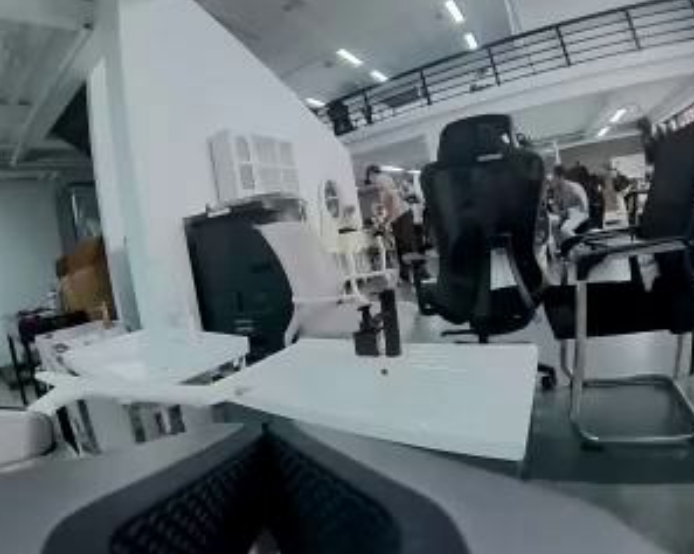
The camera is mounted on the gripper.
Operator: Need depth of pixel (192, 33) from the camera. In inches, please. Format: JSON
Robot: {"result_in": 108}
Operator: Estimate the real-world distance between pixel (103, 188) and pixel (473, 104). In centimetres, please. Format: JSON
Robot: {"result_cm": 538}
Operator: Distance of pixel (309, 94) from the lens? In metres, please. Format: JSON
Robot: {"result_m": 6.60}
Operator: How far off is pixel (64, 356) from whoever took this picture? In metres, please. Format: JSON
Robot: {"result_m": 1.17}
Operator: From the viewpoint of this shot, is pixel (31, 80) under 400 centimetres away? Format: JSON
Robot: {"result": true}
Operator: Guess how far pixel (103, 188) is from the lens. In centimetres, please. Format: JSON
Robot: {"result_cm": 198}
